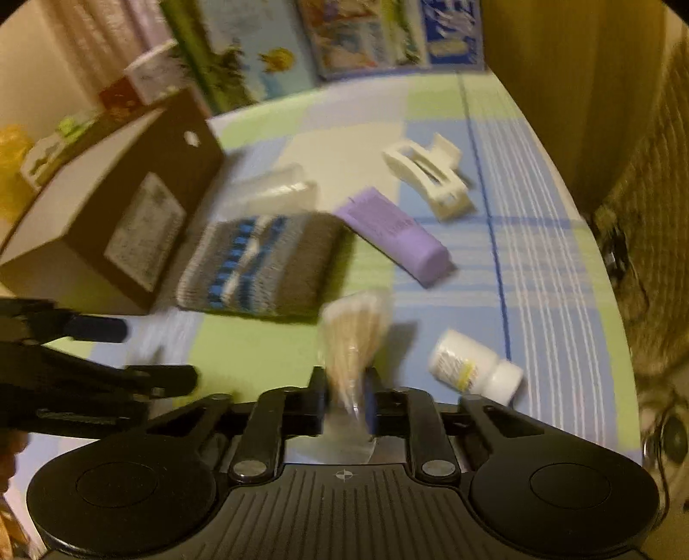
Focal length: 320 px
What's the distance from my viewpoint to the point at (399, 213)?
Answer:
approximately 227 millimeters
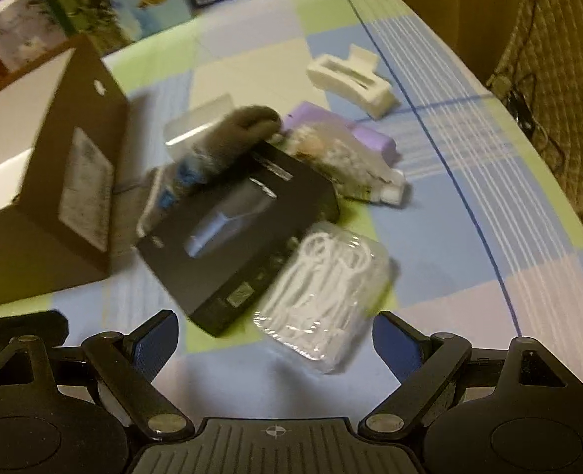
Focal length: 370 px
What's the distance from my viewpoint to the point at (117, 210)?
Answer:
approximately 330 millimeters
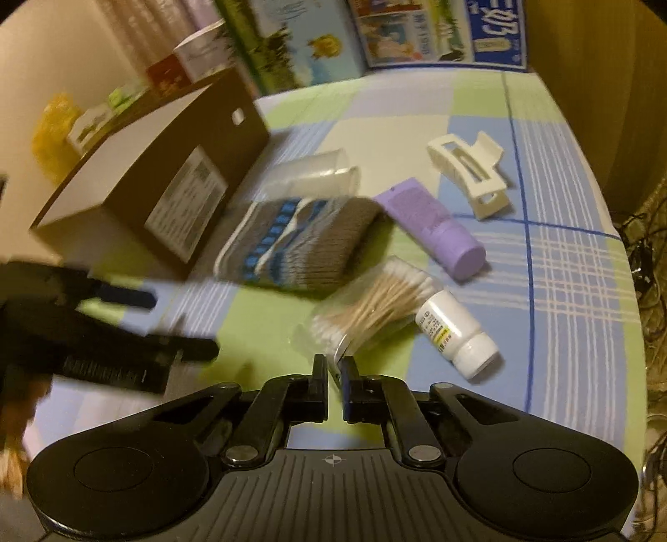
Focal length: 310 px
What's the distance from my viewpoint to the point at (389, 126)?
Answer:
approximately 326 millimeters
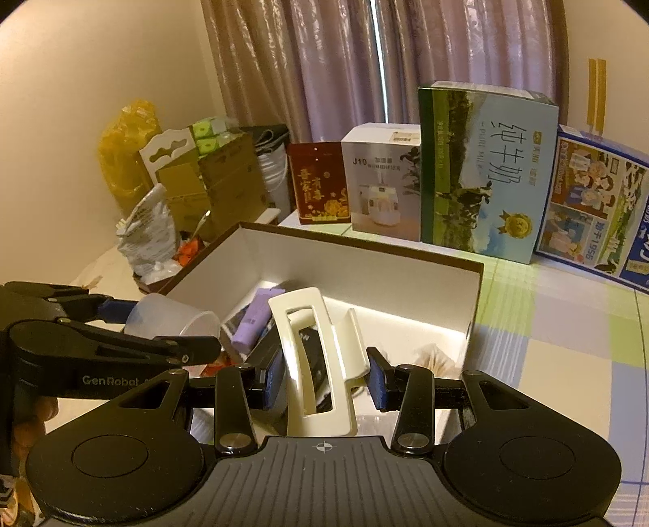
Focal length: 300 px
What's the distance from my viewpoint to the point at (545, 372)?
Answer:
approximately 289 millimeters
